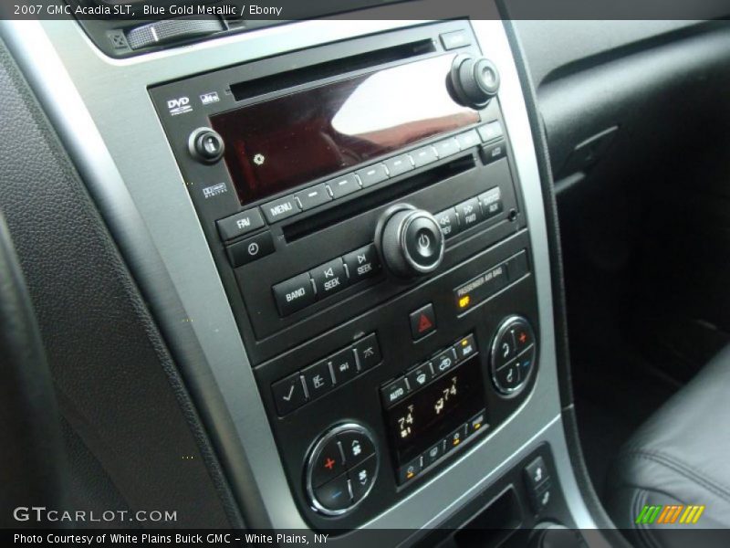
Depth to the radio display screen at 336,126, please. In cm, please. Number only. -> 63.5
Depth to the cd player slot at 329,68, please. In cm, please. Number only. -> 63.9
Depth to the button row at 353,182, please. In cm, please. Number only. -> 63.3
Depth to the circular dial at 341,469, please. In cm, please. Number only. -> 65.3
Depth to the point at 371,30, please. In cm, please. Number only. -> 65.5
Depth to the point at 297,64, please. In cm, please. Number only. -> 62.2
